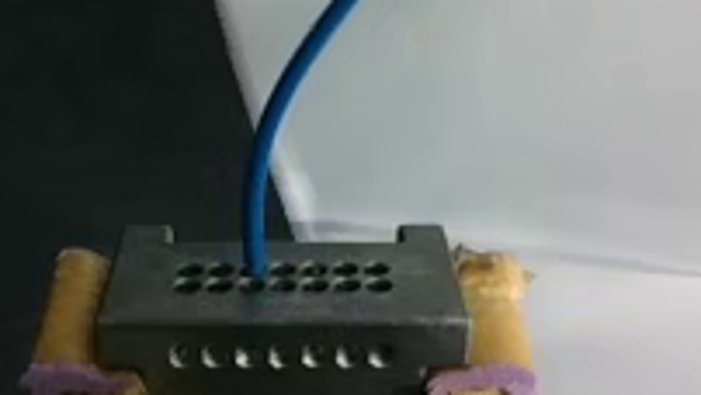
Point <473, 95> is how far from the camera? Use centimetres.
approx. 47.9 cm
Please estimate how far point <473, 95> lies from point <647, 209>. Use centimetres.
approx. 9.1 cm
Estimate the camera's range to point <71, 50>. Use centimetres.
approx. 41.9 cm
Length of the straight line joining point <602, 43> and point <463, 154>? Use centimetres.
approx. 9.0 cm
Determine whether point <477, 39> is located at a distance greater than 100 cm from the camera. (Y/N)
N
In three-dimensional space, how far apart are point <182, 88> and point <477, 39>? Use centimetres.
approx. 13.6 cm
In this picture, how far from the camera is point <182, 88>? Use centimetres.
approx. 47.9 cm
From the camera, how far is point <463, 154>? Use centimetres.
approx. 50.0 cm
